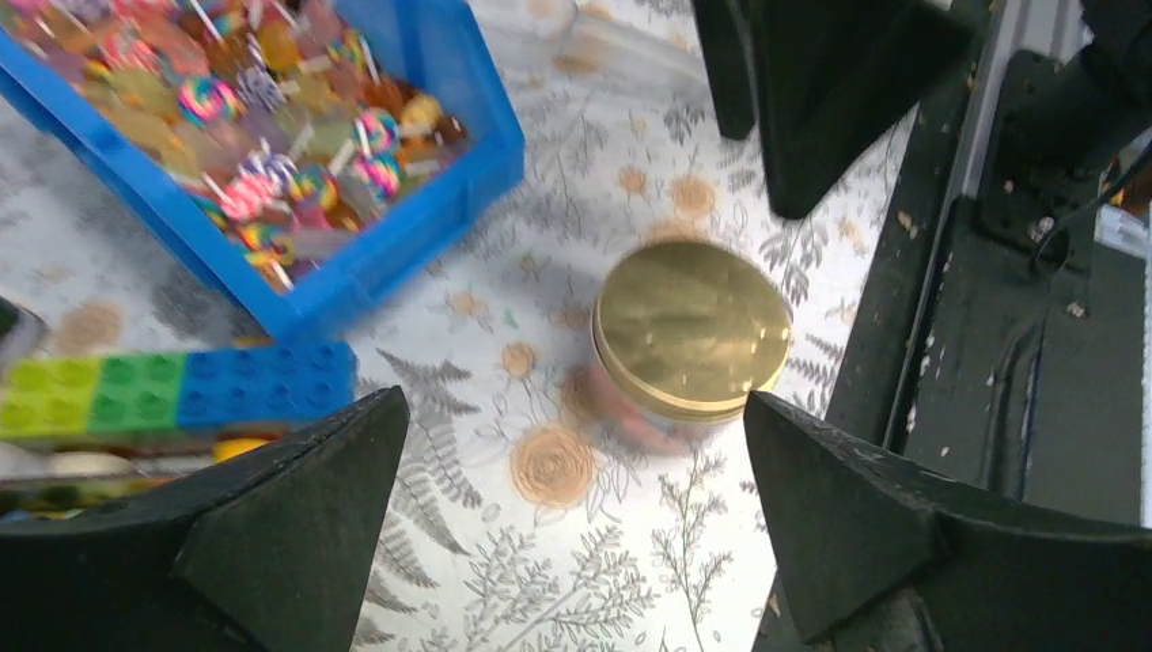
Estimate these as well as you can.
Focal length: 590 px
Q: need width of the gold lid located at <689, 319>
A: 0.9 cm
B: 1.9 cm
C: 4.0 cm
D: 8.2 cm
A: D
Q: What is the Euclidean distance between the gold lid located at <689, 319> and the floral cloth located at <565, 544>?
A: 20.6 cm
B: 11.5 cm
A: B
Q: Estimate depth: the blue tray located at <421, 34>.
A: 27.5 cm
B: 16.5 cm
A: A
